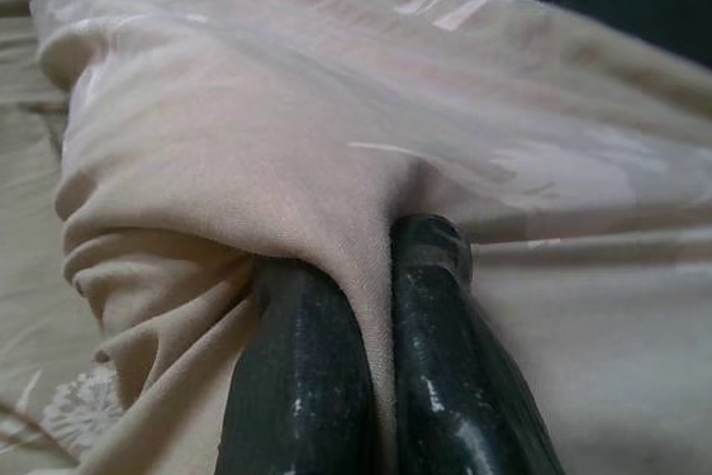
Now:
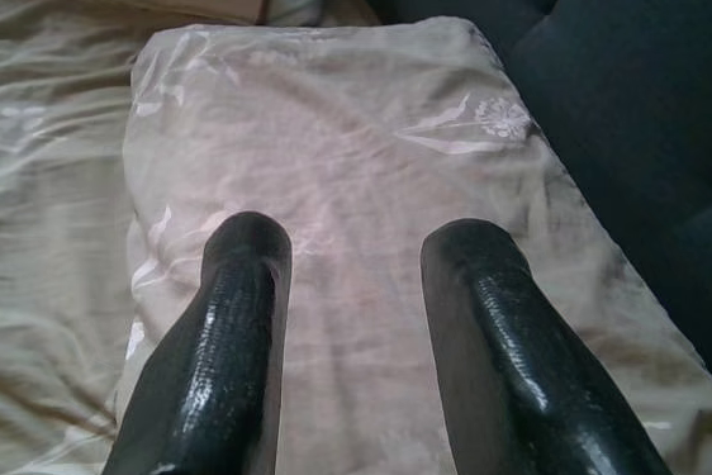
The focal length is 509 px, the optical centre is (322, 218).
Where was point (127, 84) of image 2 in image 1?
[24, 13]
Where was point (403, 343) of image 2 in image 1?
hidden
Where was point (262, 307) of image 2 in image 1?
on the gripper
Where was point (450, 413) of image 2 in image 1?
on the gripper
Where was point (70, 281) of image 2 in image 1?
out of view
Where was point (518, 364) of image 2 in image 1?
on the gripper
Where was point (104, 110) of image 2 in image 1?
out of view
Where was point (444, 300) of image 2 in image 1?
on the gripper
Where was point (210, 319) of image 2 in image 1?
on the gripper
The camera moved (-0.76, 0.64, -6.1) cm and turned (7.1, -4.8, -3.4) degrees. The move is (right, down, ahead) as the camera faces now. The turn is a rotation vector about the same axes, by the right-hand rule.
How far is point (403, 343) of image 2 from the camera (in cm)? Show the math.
In image 1: hidden, so can't triangulate
Estimated depth ≈ 31.3 cm
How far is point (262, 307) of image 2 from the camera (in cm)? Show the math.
In image 1: it moves with the camera, so can't triangulate
Estimated depth ≈ 7.0 cm
